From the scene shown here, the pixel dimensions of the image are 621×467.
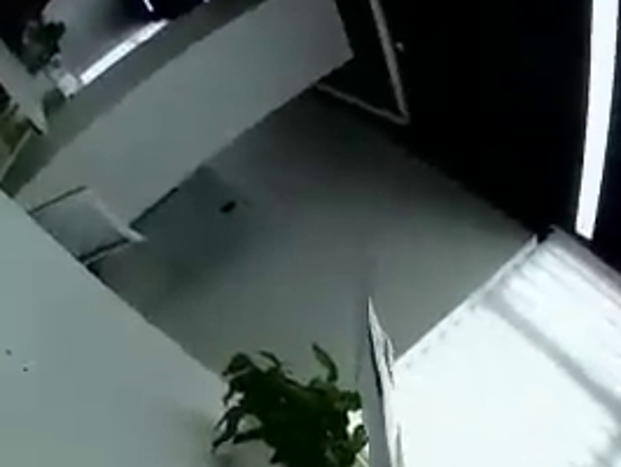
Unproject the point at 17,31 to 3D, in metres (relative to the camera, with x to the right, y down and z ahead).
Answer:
(-2.038, -1.486, 2.768)

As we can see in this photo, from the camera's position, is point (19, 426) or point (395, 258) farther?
point (395, 258)

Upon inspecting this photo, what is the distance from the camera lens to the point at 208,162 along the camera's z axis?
161.53 inches

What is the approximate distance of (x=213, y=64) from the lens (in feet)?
9.417

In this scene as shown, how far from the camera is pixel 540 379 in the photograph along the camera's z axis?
231.3cm

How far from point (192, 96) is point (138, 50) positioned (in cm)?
58.2

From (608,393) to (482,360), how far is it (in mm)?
726

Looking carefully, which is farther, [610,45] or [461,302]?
[461,302]

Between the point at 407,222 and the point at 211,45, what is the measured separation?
1679 mm

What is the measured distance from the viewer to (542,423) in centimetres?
216.5

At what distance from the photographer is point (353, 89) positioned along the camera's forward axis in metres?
4.033

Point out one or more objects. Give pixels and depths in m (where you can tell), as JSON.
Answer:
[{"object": "thin flat card", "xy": [384, 454]}, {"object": "potted plant", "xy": [295, 423], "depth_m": 0.966}]

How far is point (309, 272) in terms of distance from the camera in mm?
3145

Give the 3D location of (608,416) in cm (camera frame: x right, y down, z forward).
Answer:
(151.5, 88.9, 204.8)

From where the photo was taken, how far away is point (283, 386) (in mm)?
1014

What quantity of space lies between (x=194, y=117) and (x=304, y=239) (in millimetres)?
1088

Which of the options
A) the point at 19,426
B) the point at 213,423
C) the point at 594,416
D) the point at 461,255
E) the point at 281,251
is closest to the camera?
the point at 19,426

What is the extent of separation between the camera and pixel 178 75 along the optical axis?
109.35 inches
